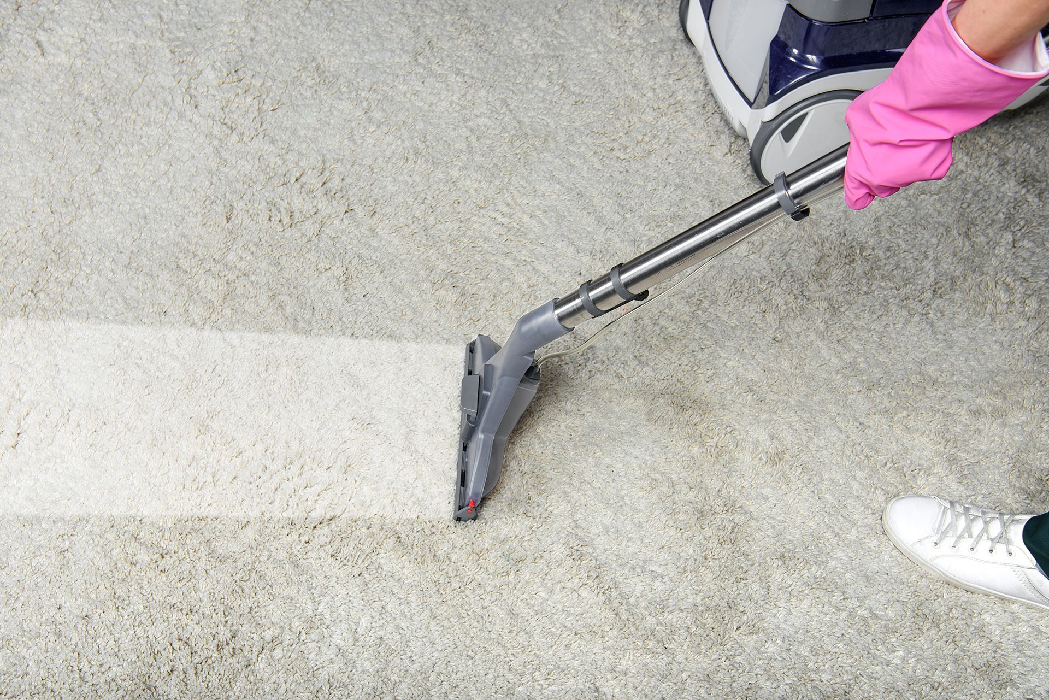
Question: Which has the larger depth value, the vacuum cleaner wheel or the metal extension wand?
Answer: the vacuum cleaner wheel

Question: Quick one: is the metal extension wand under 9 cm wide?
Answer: yes

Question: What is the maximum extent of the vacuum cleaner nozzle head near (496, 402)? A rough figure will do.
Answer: around 30 cm

